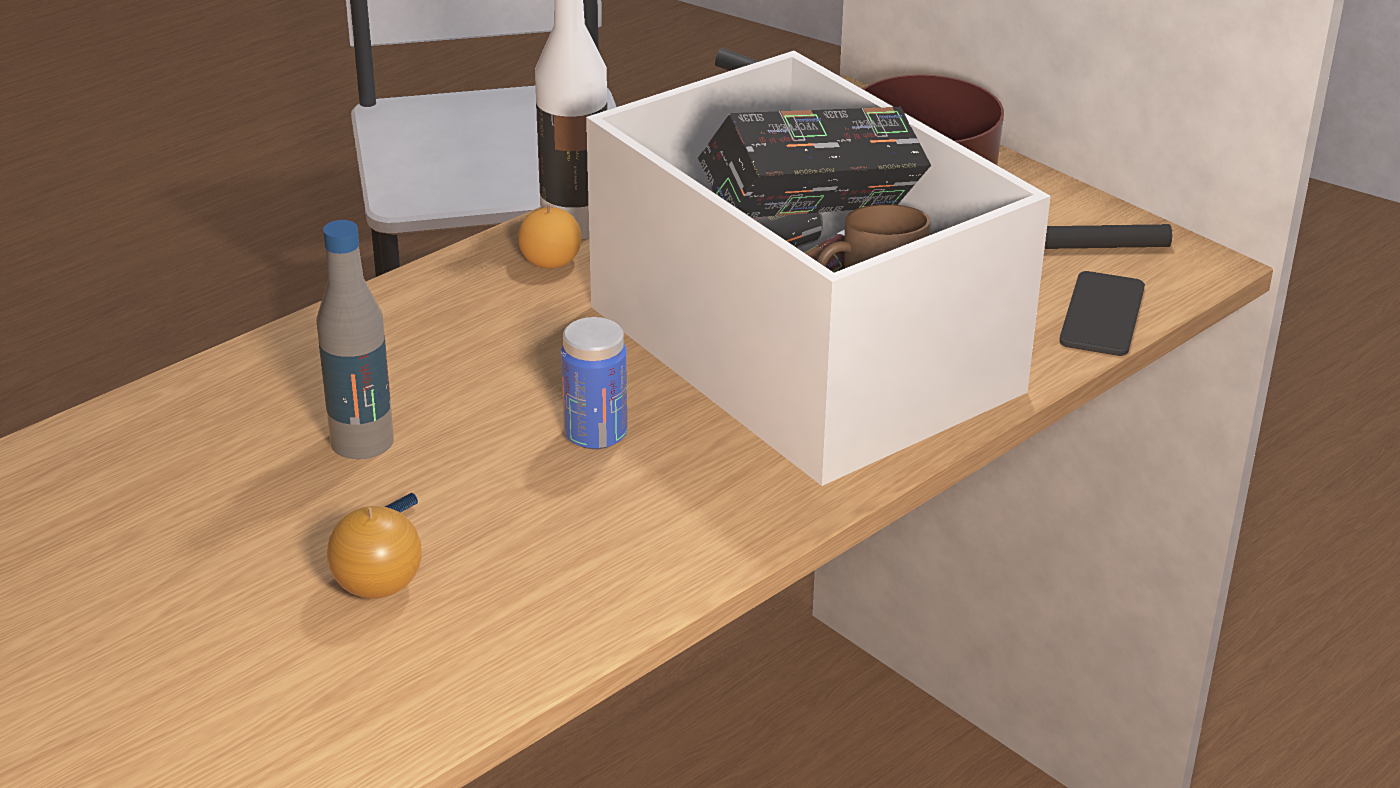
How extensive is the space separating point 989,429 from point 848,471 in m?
0.157

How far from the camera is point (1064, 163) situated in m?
2.420

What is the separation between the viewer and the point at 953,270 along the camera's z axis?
6.222ft

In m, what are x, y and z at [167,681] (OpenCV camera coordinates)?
(-0.433, 0.234, 1.704)

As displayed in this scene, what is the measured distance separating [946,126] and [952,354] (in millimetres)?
567

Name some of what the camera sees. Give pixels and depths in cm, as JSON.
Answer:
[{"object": "bottle", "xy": [353, 352], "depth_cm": 188.9}, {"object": "box", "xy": [813, 160], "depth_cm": 195.7}]

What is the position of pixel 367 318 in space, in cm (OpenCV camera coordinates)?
(-29.9, -6.8, 188.2)

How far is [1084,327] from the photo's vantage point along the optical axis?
2139mm

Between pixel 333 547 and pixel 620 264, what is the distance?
1.583 ft

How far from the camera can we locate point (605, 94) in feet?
7.299

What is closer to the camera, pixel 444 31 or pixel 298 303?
pixel 444 31

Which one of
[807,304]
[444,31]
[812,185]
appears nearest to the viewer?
[807,304]

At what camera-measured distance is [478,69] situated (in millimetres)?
4675

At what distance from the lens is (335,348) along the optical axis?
6.195 feet

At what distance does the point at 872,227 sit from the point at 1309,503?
1.594 meters

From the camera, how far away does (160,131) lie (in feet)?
14.497

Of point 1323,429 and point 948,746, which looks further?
point 1323,429

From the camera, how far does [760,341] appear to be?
76.02 inches
